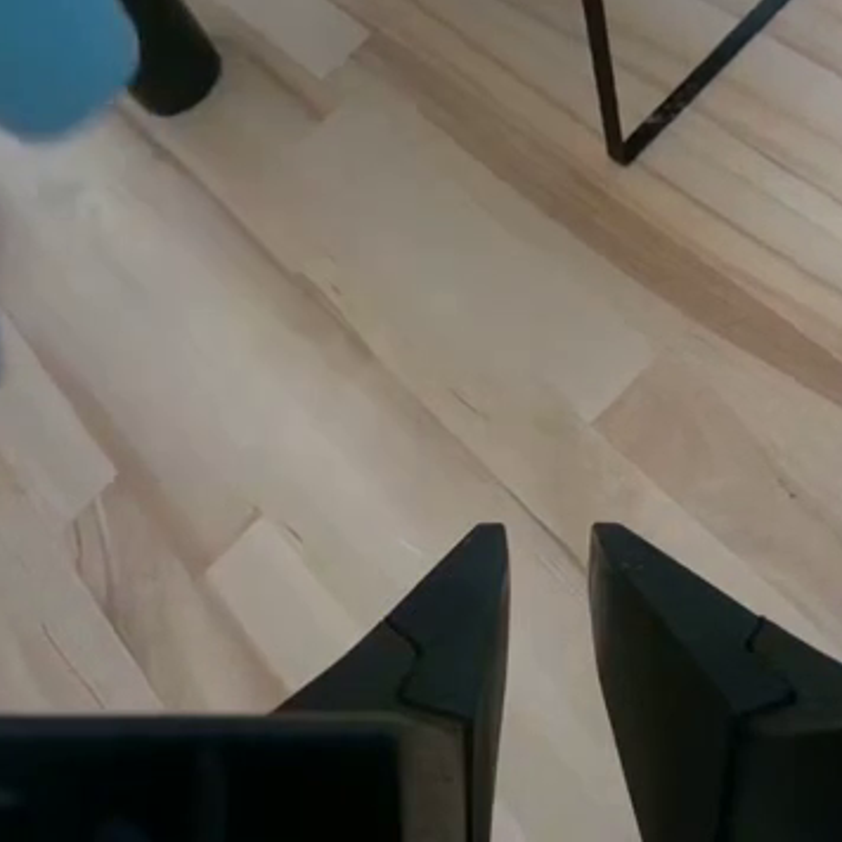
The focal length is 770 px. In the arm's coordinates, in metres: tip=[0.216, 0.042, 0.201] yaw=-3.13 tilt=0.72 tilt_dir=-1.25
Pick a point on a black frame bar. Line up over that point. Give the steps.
Black frame bar: pixel (625, 145)
Where the gripper would land: (656, 637)
Offset right in the picture ≈ 0.000 m
Offset up in the picture ≈ 0.241 m
Picture right, in the arm's axes = (cos(yaw), sin(yaw)) = (cos(-3.13), sin(-3.13)) = (-1.000, -0.012)
Picture up, in the arm's axes = (-sin(yaw), cos(yaw)) = (0.012, -1.000)
Move = offset right × picture right + offset up × picture up = 0.000 × (-1.000, -0.012) + 0.241 × (0.012, -1.000) = (0.003, -0.241) m
Target = tip + move = (0.216, 0.042) + (0.003, -0.241) = (0.219, -0.199) m
Length of the move = √(0.003² + (-0.241)²) = 0.241 m
Already lined up (within 0.02 m)? 0.241 ≥ 0.02, so no
